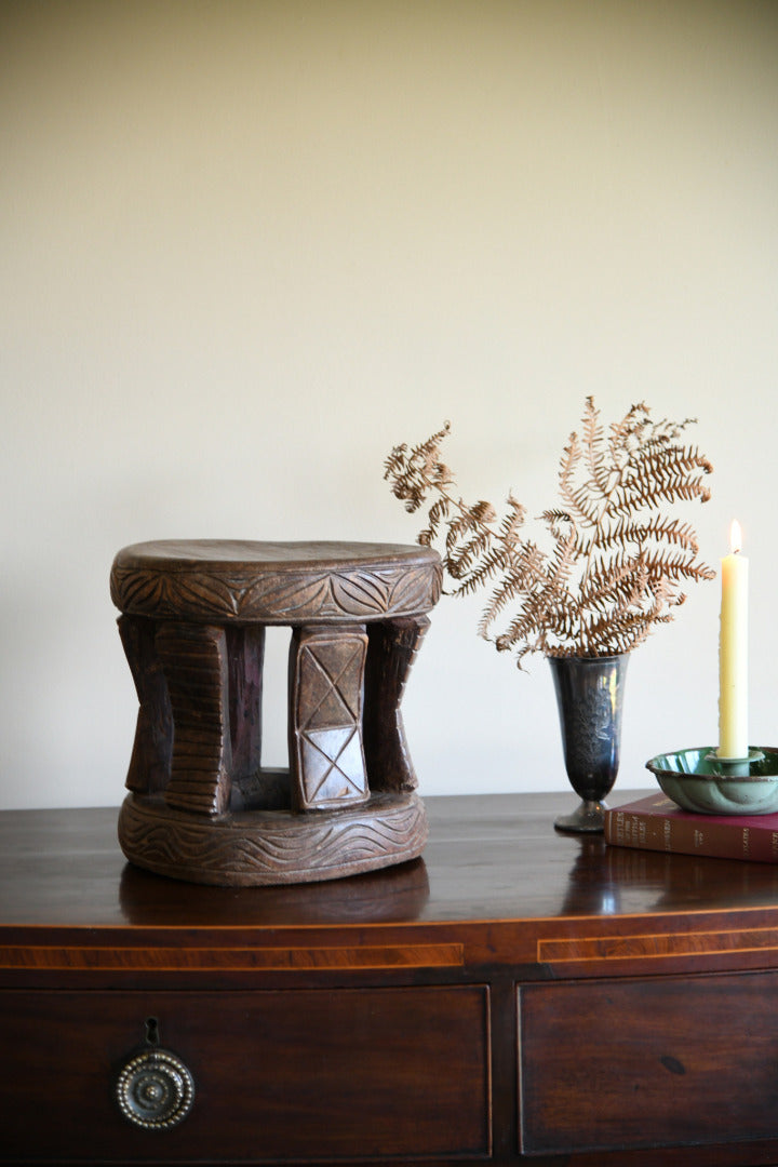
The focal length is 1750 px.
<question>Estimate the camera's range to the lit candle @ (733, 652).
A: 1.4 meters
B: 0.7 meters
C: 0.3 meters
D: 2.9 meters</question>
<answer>A</answer>
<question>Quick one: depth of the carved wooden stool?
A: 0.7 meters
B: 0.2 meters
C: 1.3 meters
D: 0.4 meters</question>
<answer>C</answer>
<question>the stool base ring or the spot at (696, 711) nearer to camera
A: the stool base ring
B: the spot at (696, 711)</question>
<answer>A</answer>
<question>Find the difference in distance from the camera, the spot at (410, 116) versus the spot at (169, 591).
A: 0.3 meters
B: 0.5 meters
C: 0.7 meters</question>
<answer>A</answer>
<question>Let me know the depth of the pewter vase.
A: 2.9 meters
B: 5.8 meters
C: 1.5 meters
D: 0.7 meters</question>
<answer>C</answer>
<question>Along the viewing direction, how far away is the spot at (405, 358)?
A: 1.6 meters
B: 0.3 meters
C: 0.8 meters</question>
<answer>A</answer>
